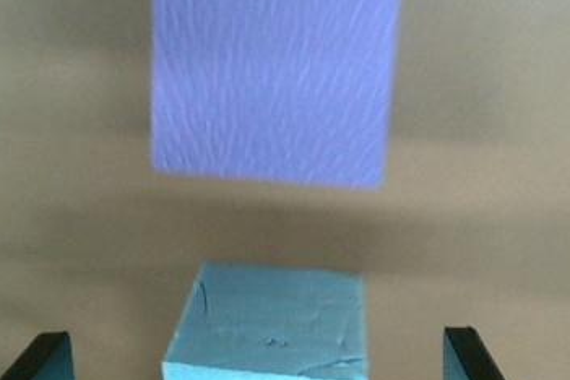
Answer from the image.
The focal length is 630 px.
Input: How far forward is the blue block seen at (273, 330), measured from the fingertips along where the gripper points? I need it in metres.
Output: About 0.028 meters
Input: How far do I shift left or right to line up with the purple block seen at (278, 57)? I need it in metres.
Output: Right: 0.005 meters
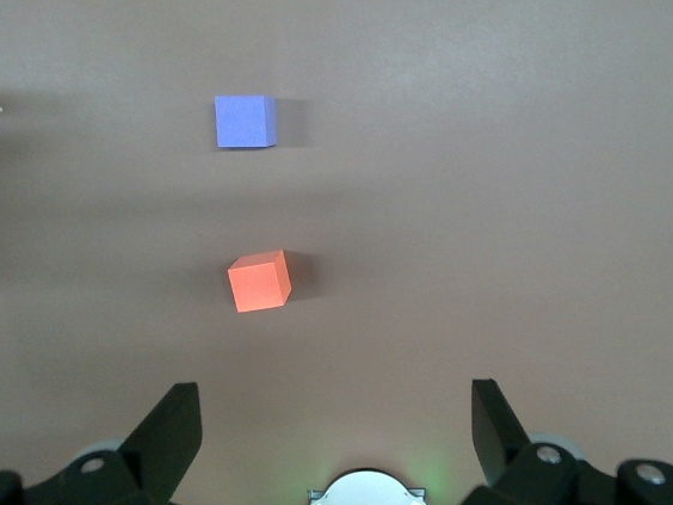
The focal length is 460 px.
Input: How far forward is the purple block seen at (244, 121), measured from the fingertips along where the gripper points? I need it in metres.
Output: About 0.408 meters
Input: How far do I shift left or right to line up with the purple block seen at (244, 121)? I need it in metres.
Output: Left: 0.132 meters
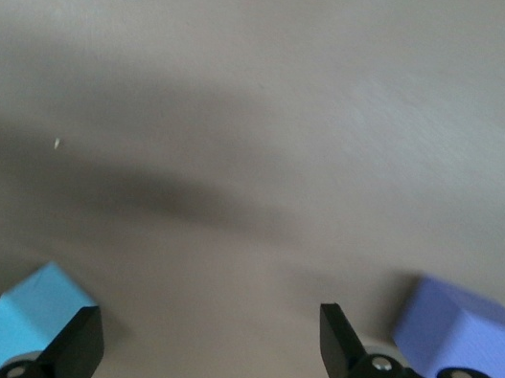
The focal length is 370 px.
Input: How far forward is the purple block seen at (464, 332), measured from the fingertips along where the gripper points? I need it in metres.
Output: About 0.055 meters
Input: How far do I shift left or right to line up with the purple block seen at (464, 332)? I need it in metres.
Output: Right: 0.151 meters
